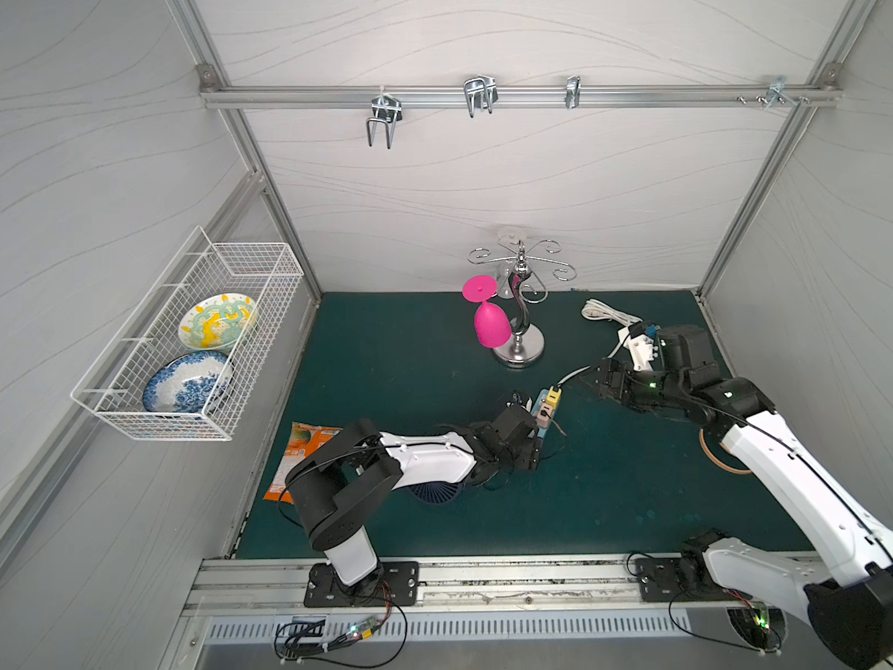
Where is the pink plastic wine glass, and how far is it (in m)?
(491, 326), 0.933 m
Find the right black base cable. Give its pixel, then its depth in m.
(677, 616), 0.722 m
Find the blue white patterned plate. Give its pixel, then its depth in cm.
(185, 384), 63.7 cm
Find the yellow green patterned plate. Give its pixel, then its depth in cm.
(212, 322), 71.2 cm
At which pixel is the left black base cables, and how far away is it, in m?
(287, 649), 0.678 m
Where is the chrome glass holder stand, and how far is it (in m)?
(520, 283), 0.935 m
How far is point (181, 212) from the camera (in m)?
0.738
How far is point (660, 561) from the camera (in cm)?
76.9
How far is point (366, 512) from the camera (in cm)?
47.0
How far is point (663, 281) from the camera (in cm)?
125.4
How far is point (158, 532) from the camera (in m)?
0.677
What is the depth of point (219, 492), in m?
0.822
